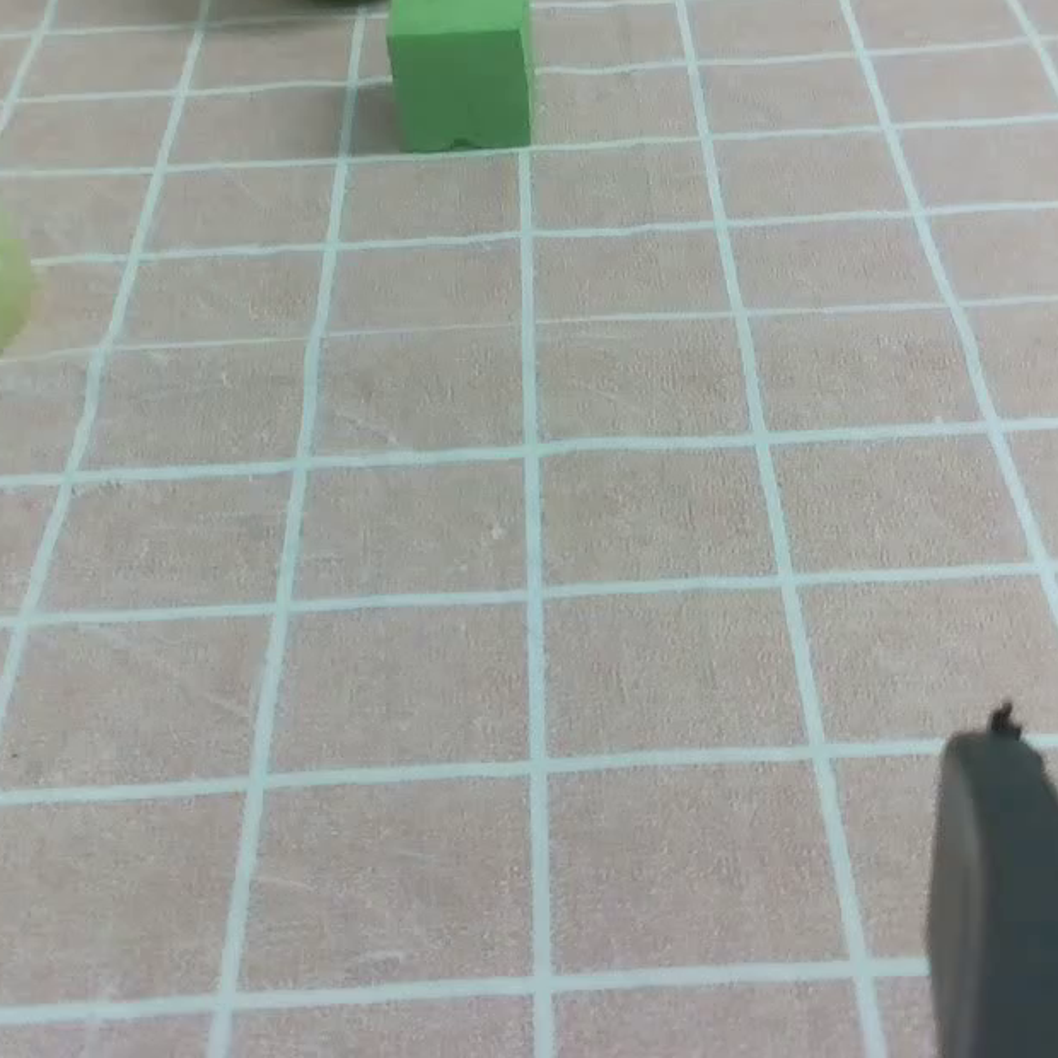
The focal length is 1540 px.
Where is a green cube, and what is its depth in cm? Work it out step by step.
Position in the image: (458, 23)
Opposite edges: (390, 63), (532, 54)
Span in pixels = sqrt((532 - 390)**2 + (63 - 54)**2) = 142 px
Physical span ~ 3.6 cm
Depth = focal length * physical span / span in pixels = 1540 * 3.6 / 142 = 39.0 cm
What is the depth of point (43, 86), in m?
0.451
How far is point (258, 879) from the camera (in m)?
0.257
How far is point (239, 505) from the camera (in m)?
0.321
